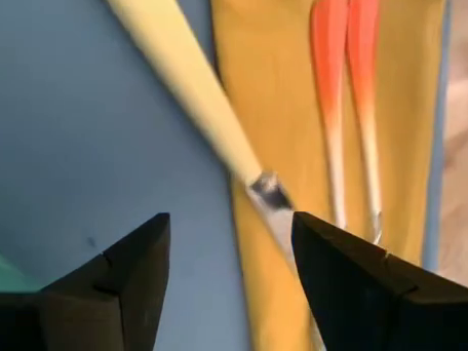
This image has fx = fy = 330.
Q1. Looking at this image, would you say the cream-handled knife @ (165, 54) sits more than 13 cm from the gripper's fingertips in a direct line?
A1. No

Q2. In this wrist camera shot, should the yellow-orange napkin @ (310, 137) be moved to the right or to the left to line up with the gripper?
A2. left

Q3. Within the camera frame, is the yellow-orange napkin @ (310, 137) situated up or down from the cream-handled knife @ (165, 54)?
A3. down

